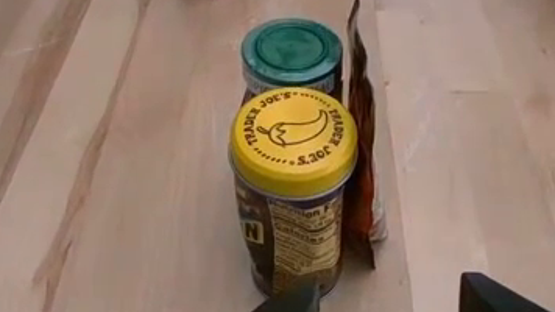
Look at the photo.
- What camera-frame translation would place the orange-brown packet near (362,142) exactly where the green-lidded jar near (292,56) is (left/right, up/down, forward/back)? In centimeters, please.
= left by 2.9, up by 3.9, forward by 1.7
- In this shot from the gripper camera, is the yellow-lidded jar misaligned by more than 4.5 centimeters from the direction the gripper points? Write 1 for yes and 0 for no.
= 0
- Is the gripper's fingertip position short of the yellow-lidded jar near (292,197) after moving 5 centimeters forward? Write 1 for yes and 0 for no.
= 1
